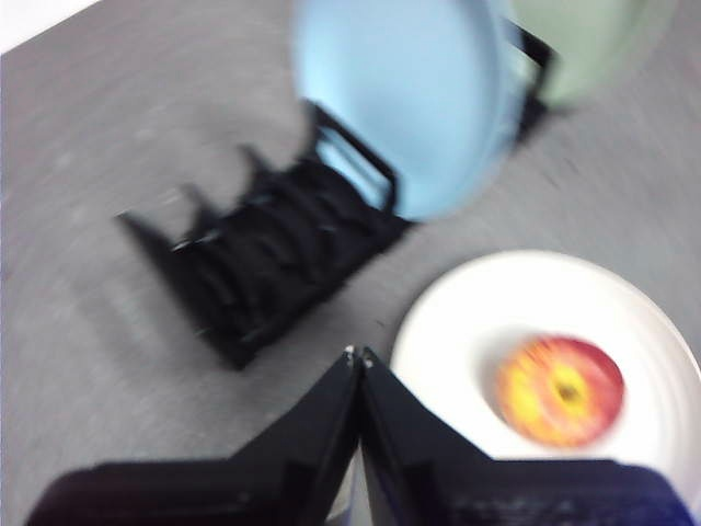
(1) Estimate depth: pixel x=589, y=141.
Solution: Pixel x=589, y=141 sits 44.1 cm from the camera.
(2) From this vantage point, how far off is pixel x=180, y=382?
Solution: The distance between the lens and pixel x=180, y=382 is 37.6 cm.
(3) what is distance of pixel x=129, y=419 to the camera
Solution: Pixel x=129, y=419 has a depth from the camera of 36.7 cm.
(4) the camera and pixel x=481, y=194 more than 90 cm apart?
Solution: no
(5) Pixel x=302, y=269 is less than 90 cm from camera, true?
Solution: yes
